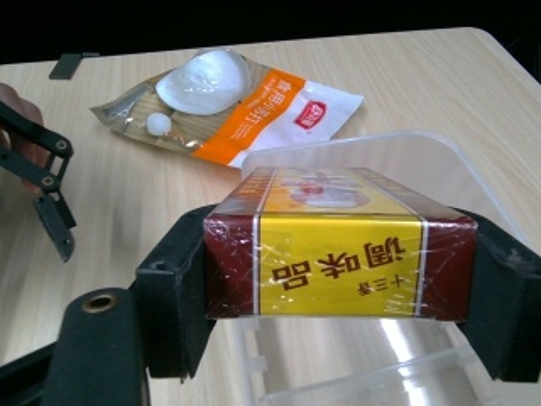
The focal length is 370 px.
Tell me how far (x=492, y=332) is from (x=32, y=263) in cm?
29.4

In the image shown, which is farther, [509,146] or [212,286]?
[509,146]

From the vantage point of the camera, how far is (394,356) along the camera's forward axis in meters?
0.227

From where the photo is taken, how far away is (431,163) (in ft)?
0.736

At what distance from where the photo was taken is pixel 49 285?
26.2 cm

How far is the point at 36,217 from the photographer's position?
0.295 m

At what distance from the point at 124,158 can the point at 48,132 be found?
0.366 feet

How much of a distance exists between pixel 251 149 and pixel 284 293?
0.235 metres

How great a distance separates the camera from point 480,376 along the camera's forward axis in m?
0.215

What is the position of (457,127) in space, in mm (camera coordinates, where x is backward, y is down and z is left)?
(-358, -76, -188)

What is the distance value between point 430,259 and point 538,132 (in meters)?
0.377

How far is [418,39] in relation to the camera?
458 millimetres

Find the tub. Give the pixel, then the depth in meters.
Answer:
(408,153), 0.226 meters

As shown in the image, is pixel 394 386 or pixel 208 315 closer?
pixel 208 315

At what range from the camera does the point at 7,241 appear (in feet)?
0.928

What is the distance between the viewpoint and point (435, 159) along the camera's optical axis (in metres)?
0.222

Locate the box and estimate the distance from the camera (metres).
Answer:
(340, 257), 0.076 metres

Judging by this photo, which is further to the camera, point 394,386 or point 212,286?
point 394,386

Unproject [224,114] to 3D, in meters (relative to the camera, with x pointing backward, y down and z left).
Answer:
(-0.337, -0.081, 0.042)
